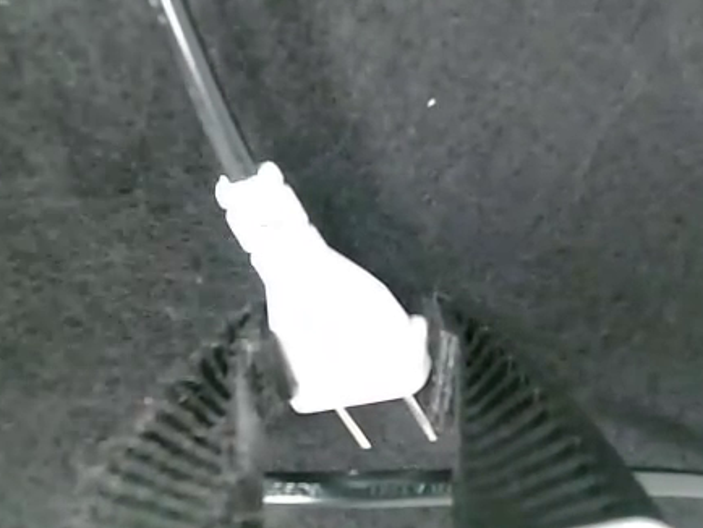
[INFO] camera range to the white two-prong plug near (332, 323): 11.8 centimetres
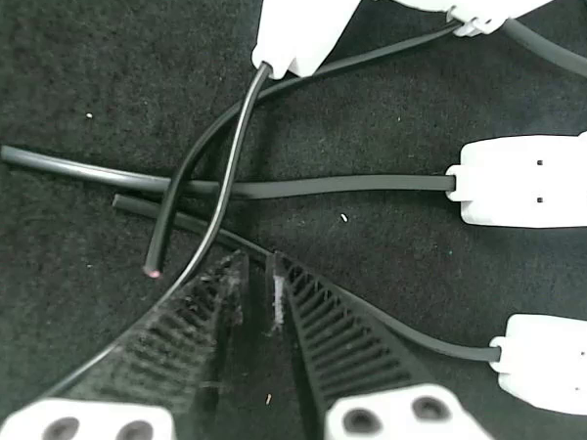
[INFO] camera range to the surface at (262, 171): 14.2 centimetres
